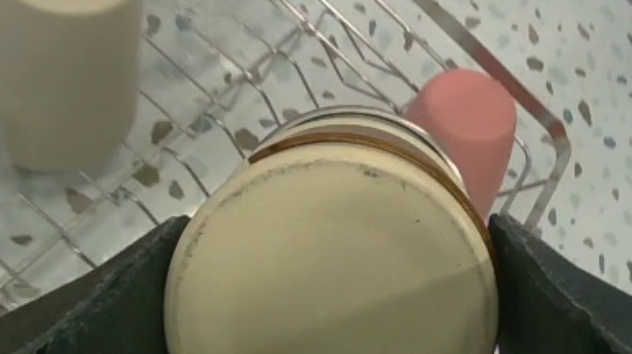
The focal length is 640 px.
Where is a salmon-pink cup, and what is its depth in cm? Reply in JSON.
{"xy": [462, 105], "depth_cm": 34.3}
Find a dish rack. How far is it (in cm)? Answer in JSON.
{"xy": [327, 35], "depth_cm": 50.5}
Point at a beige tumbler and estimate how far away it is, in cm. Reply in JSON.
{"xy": [53, 59], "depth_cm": 26.6}
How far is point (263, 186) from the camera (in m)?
0.119
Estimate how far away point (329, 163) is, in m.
0.119
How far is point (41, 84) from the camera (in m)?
0.278
